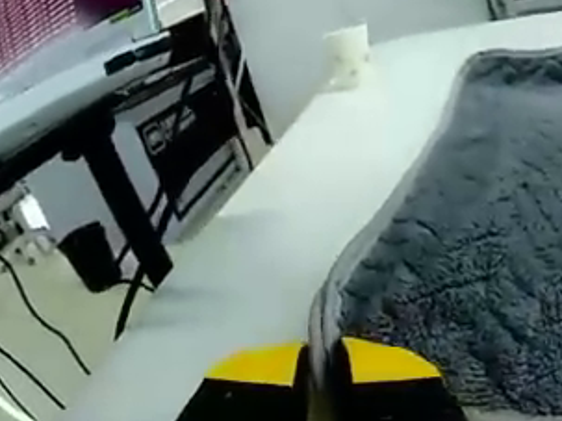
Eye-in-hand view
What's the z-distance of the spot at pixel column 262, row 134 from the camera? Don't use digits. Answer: Two hundred eighty-five centimetres.
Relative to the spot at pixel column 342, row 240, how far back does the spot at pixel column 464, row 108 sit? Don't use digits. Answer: Four centimetres.
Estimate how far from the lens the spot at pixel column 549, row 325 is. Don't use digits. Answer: Ten centimetres.
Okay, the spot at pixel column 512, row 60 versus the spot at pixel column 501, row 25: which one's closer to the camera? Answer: The spot at pixel column 512, row 60.
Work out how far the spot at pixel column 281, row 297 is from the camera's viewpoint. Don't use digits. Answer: Nineteen centimetres.
